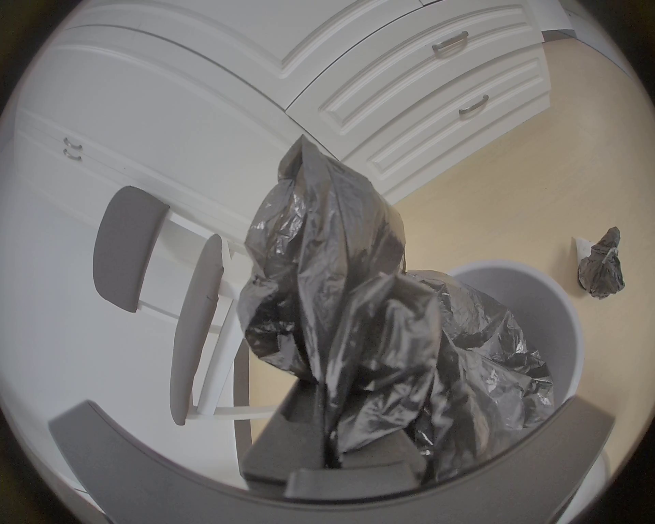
**what is distance of the point at (237, 183) to the camera**
44.2 cm

**Can you tell me whether the point at (412, 212) or the point at (471, 206) is closer to the camera?**
the point at (471, 206)

**Judging by depth only, is the point at (380, 171) nearer to the viewer than the point at (199, 246)? Yes or no?**
yes

**What distance separates the point at (323, 107) from the camera?**
30.6 cm

